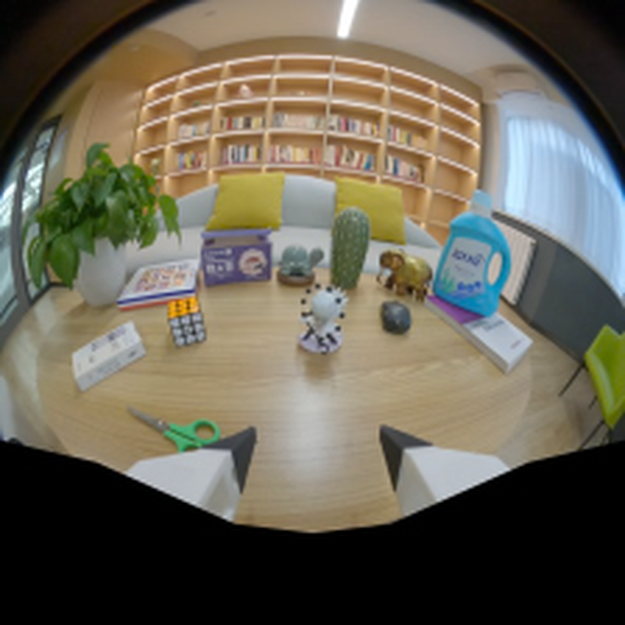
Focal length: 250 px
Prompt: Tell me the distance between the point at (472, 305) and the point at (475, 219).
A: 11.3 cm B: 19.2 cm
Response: B: 19.2 cm

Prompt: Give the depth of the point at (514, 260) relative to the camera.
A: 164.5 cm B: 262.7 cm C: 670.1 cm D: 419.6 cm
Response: A: 164.5 cm

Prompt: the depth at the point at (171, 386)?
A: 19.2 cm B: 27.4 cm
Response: B: 27.4 cm

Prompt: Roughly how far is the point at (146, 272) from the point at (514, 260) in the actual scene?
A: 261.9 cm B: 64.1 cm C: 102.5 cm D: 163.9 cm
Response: A: 261.9 cm

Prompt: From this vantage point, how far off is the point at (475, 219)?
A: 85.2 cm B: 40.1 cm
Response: B: 40.1 cm

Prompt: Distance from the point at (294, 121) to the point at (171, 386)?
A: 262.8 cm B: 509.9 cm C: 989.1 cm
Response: A: 262.8 cm

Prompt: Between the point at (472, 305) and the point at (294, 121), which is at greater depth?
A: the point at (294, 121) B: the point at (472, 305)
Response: A: the point at (294, 121)

